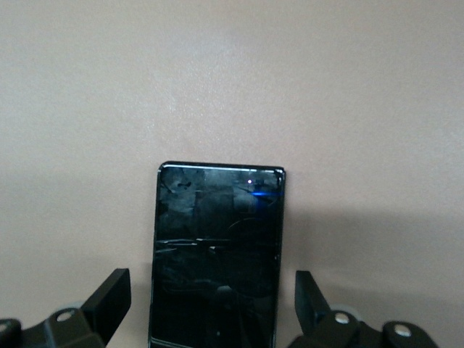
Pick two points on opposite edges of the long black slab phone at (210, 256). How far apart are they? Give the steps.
Physical span ≈ 7.1 cm
Endpoints: (153, 253), (280, 261)
Apparent span = √((280 - 153)² + (261 - 253)²) = 127 px
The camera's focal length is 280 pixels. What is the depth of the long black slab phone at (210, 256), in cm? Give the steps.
Distance = focal length · physical span / apparent span = 280 · 7.1 / 127 = 15.7 cm
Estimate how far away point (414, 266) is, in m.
0.154
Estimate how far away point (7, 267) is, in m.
0.180
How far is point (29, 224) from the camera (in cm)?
17.8
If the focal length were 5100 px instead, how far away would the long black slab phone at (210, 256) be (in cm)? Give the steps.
Distance = focal length · physical span / apparent span = 5100 · 7.1 / 127 = 285.1 cm
